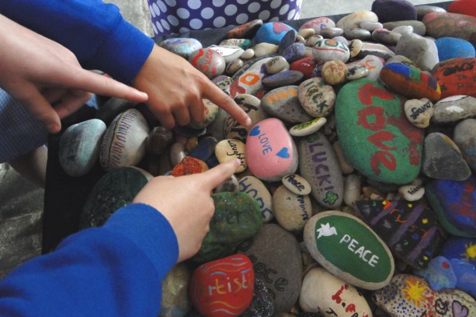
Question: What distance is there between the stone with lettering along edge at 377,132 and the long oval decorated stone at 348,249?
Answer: 129mm

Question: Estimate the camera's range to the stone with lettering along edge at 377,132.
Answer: 516mm

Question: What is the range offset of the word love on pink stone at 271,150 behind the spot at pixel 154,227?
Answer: 140mm

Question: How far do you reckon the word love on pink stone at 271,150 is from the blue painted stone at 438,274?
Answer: 210mm

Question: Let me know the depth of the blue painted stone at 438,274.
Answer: 479mm

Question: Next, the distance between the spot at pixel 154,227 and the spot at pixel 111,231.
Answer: 34mm

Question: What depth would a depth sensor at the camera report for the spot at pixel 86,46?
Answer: 508mm

